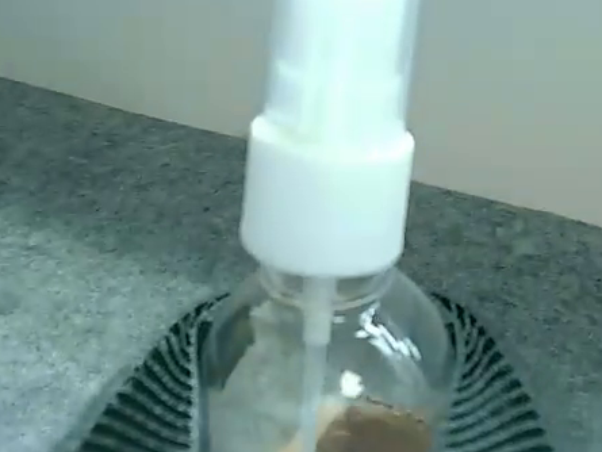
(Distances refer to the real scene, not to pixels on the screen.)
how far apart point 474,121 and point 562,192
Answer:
Roughly 5.5 cm
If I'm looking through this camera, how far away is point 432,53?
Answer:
Roughly 27.3 cm
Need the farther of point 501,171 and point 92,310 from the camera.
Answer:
Point 501,171
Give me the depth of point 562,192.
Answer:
Roughly 28.2 cm
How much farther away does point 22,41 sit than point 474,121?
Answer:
Roughly 10.8 cm
